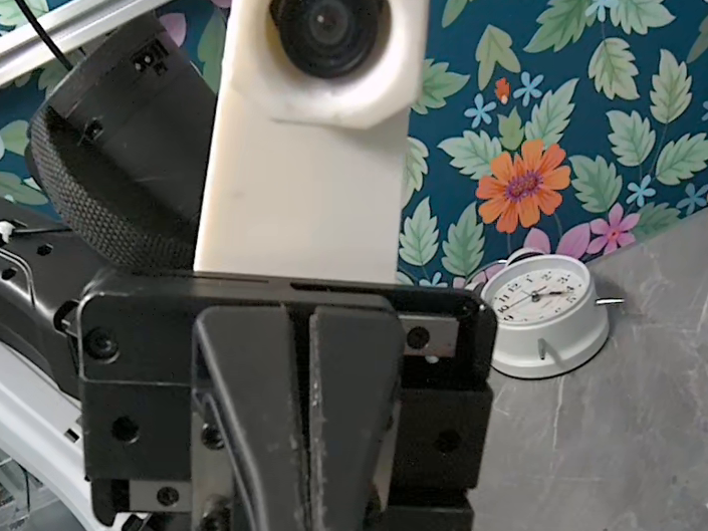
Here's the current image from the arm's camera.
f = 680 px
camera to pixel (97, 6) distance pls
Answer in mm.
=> It's 594 mm away.
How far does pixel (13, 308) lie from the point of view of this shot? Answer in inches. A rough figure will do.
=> 11 in from the camera.
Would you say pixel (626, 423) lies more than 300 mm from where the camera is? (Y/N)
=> Y
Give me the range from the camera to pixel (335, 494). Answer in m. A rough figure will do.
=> Pixel (335, 494) sits about 0.11 m away.
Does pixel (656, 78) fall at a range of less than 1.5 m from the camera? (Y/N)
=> Y
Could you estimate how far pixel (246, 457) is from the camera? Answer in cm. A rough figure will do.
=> The depth is 11 cm.
